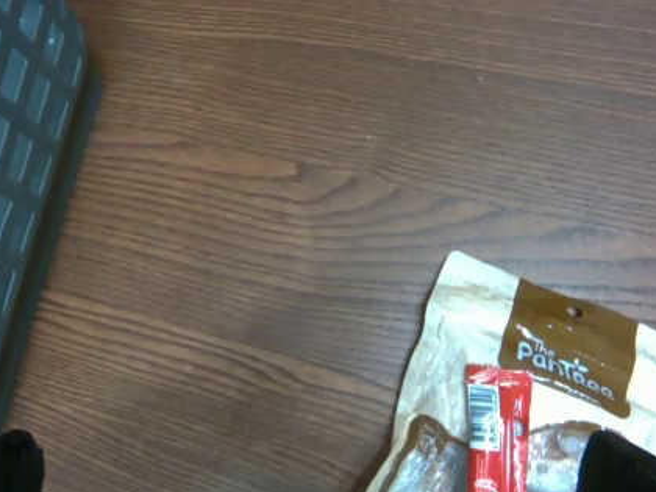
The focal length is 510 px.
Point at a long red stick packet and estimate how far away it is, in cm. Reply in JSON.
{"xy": [497, 386], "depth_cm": 26.4}
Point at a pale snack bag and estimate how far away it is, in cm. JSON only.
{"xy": [622, 380], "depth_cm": 26.8}
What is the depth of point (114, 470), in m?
0.317
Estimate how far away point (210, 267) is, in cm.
33.2
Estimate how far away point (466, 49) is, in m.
0.337
